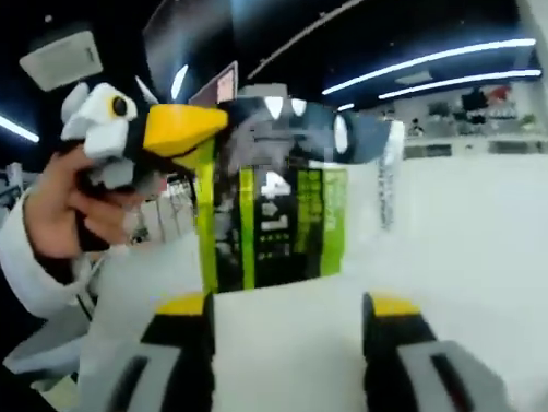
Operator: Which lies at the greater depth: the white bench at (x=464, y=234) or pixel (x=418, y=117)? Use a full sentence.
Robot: As for the white bench at (x=464, y=234) and pixel (x=418, y=117), the farther away is pixel (x=418, y=117).
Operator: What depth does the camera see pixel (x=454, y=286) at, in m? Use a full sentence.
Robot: Relative to the camera, pixel (x=454, y=286) sits at a depth of 0.134 m.
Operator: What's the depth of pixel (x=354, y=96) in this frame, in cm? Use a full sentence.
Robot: The distance from the camera to pixel (x=354, y=96) is 486.8 cm.
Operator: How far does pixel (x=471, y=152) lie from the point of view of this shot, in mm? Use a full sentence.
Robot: Seen from the camera, pixel (x=471, y=152) lies at a depth of 1510 mm.
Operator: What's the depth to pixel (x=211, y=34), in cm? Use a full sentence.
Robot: Pixel (x=211, y=34) is at a depth of 52.6 cm.
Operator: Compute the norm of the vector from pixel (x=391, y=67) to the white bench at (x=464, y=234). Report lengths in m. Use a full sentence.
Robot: The Euclidean distance from pixel (x=391, y=67) to the white bench at (x=464, y=234) measures 5.129 m.
